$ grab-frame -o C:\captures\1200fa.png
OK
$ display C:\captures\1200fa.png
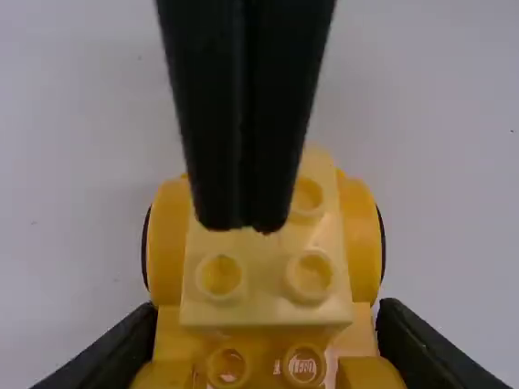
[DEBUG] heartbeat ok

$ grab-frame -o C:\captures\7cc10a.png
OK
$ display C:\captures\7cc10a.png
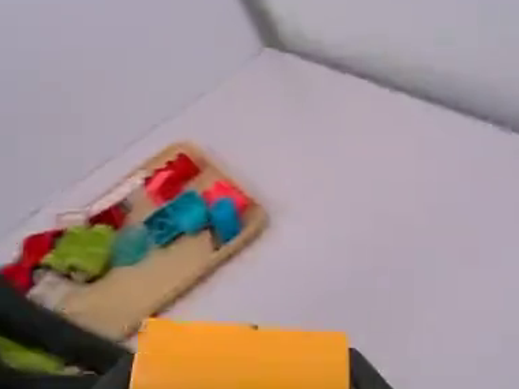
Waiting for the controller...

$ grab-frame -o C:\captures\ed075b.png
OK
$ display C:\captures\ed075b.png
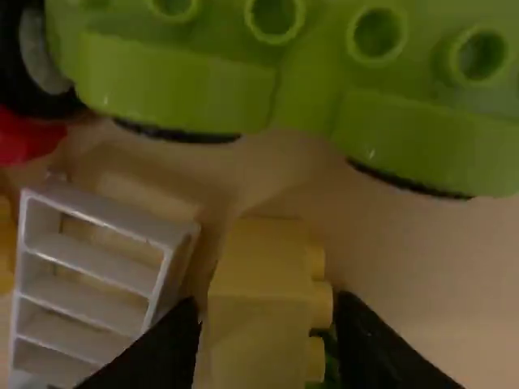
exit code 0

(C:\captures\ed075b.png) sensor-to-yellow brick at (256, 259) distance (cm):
6.8
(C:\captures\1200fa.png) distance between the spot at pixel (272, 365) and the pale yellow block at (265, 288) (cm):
1.7
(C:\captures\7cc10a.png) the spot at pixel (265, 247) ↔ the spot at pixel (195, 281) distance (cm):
7.0
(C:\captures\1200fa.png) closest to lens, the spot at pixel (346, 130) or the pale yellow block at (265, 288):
pale yellow block at (265, 288)
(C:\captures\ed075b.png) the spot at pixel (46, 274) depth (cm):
9.4
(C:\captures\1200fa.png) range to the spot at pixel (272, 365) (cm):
7.2
